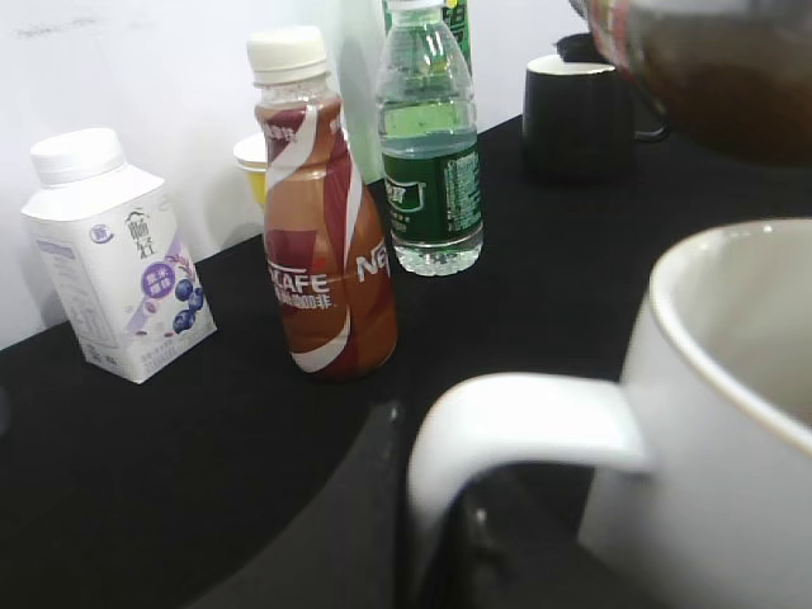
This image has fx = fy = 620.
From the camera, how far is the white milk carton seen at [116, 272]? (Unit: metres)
0.307
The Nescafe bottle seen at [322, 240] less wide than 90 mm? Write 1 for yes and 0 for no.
1
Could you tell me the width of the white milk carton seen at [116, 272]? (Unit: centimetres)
7.0
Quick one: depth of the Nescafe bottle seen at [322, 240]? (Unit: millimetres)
273
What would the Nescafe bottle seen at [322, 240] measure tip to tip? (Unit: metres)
0.156
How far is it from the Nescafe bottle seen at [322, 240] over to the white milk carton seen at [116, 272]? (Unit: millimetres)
111
